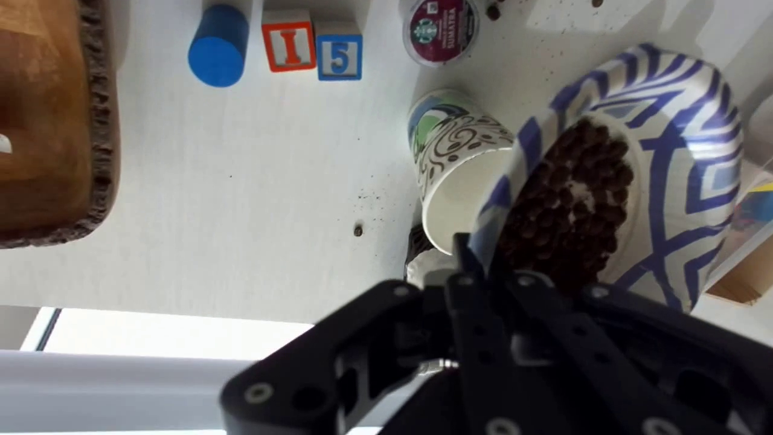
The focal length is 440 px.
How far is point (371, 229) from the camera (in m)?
0.43
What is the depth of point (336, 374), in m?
0.09
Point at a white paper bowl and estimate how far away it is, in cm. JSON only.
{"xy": [682, 181], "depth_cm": 19.2}
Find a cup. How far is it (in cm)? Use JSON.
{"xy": [465, 151], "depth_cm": 26.5}
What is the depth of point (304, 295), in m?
0.47
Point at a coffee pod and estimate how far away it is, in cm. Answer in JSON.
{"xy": [441, 30], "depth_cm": 27.4}
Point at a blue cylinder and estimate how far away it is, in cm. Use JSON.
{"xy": [218, 46], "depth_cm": 24.4}
